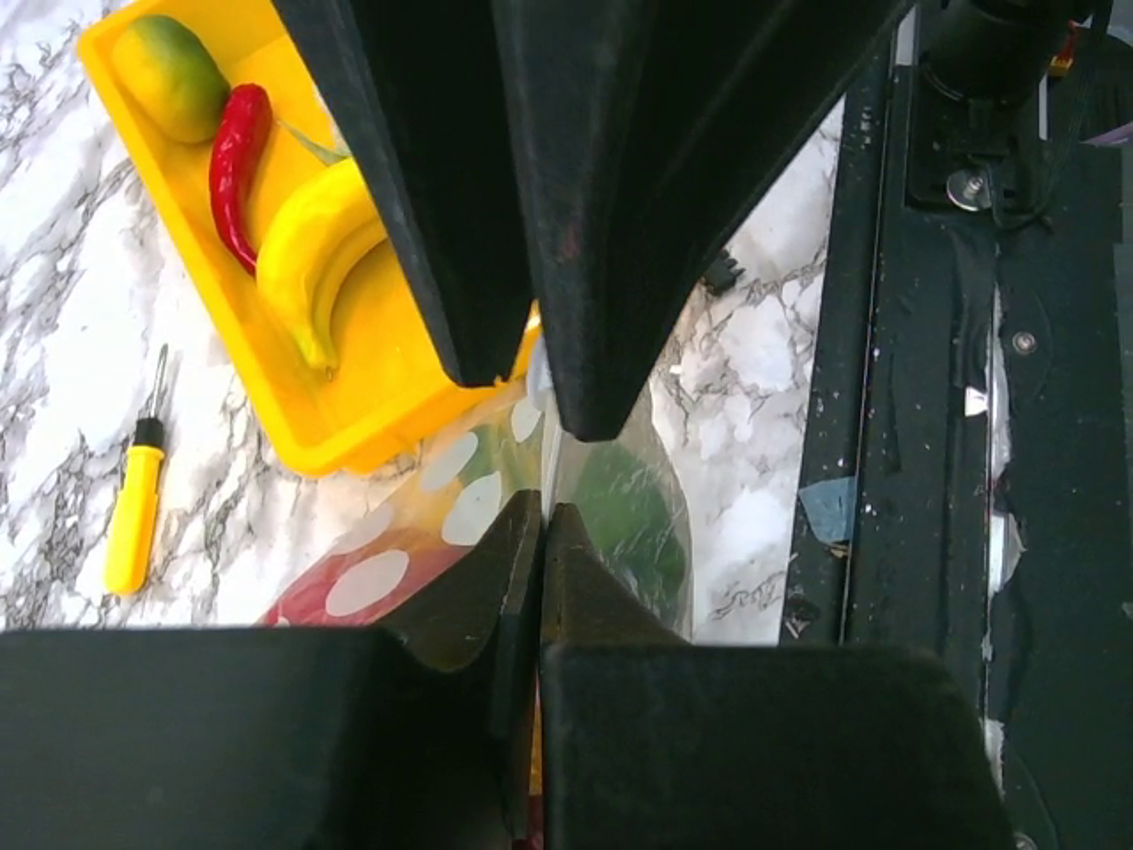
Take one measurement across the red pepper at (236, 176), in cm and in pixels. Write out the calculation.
Actual size ≈ 2.6 cm
Endpoints: (209, 173), (252, 178)
Size in pixels = √((252 − 209)² + (178 − 173)²) = 43 px
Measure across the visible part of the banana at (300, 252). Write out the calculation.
Actual size ≈ 4.9 cm
Endpoints: (264, 239), (348, 270)
Size in pixels = √((348 − 264)² + (270 − 239)²) = 90 px
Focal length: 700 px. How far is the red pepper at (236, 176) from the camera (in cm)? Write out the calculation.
Distance from the camera = focal length × actual size ÷ size in pixels = 700 × 2.6 ÷ 43 = 42.3 cm
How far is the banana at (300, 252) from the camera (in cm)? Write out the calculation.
Distance from the camera = focal length × actual size ÷ size in pixels = 700 × 4.9 ÷ 90 = 38.1 cm
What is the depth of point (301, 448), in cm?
32.6
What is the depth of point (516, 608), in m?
0.089
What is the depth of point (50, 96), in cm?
52.7
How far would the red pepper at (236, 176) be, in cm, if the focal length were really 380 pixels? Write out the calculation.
Distance from the camera = focal length × actual size ÷ size in pixels = 380 × 2.6 ÷ 43 = 23.0 cm
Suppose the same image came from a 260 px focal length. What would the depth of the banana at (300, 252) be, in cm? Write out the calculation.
Distance from the camera = focal length × actual size ÷ size in pixels = 260 × 4.9 ÷ 90 = 14.2 cm
